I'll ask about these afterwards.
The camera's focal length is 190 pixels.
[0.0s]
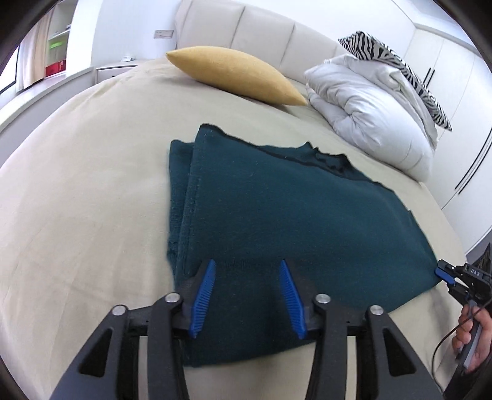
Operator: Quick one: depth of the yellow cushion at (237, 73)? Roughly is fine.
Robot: Maybe 15 in.
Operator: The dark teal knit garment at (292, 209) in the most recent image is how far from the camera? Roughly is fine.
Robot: It's 7 in away.
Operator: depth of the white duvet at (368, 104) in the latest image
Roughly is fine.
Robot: 16 in or so.
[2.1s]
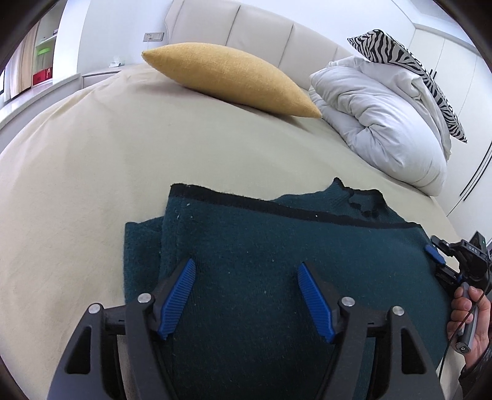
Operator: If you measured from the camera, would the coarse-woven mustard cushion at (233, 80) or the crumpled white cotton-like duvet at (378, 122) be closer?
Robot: The coarse-woven mustard cushion sits closer.
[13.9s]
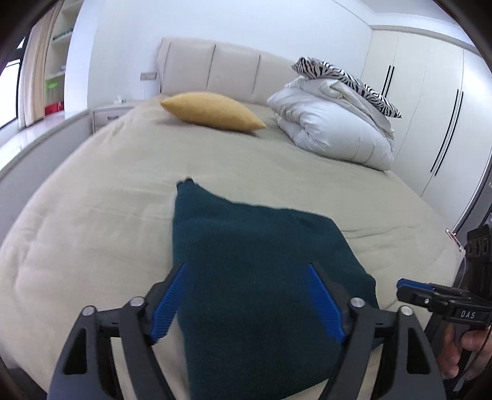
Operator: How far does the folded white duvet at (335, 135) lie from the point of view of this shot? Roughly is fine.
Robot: Somewhere near 24 in.
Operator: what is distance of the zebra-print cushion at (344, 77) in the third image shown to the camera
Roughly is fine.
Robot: Around 22 in.
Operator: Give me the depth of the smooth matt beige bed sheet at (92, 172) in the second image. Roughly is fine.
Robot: The depth is 5 in.
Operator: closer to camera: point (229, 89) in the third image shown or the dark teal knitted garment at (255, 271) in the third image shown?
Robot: The dark teal knitted garment at (255, 271) in the third image shown is closer to the camera.
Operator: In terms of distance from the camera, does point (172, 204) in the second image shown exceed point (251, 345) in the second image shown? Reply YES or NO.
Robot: YES
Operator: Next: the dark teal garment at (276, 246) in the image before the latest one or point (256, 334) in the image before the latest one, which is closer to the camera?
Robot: Looks like point (256, 334) in the image before the latest one.
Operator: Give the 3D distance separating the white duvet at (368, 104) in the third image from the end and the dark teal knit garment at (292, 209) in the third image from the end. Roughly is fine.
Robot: It comes to 20 in.
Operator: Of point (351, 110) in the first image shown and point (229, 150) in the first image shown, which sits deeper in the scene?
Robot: point (351, 110) in the first image shown
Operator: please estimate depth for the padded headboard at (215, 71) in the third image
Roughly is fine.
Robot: 52 in.
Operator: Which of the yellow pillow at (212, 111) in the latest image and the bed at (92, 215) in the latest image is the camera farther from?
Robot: Farther: the yellow pillow
